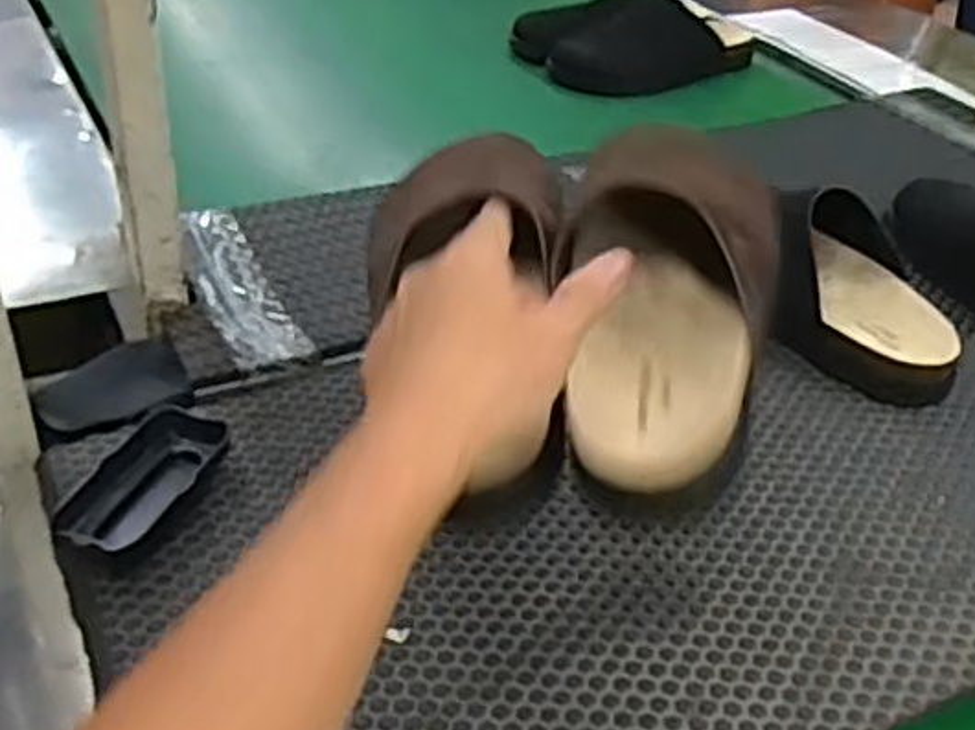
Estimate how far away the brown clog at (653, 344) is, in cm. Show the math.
Endpoints: (697, 131), (621, 509)
Actual size: about 18.0 cm
Apparent size = sqrt((697 - 621)^2 + (509 - 131)^2) = 386 px
Focal length: about 1130 px
Distance from the camera = focal length * actual size / apparent size = 1130 * 18.0 / 386 = 52.7 cm
